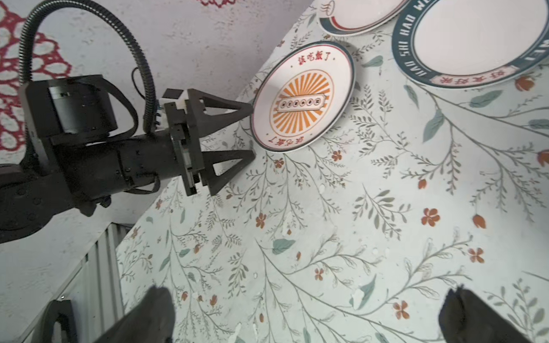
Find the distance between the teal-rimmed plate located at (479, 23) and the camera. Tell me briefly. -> Approximately 28.5 cm.
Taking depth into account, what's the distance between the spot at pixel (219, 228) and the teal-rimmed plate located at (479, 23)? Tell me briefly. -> Around 41.1 cm.
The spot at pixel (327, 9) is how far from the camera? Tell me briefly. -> It's about 45.2 cm away.
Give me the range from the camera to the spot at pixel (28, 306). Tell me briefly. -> The depth is 64.1 cm.
